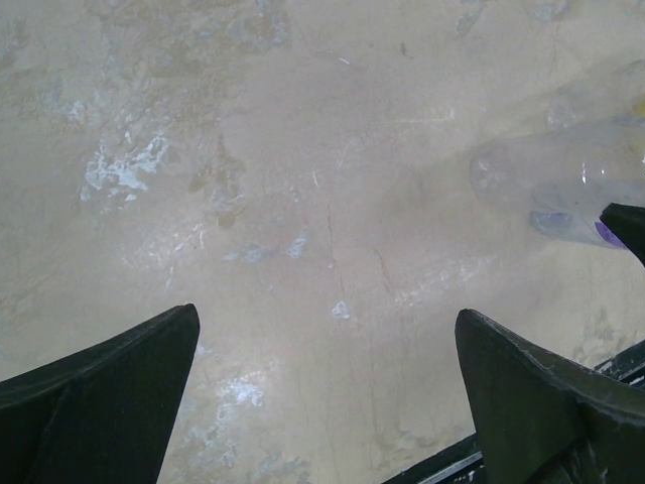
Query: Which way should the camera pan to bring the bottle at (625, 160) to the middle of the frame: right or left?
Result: Right
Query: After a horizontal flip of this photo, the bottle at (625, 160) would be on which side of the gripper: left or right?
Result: Left
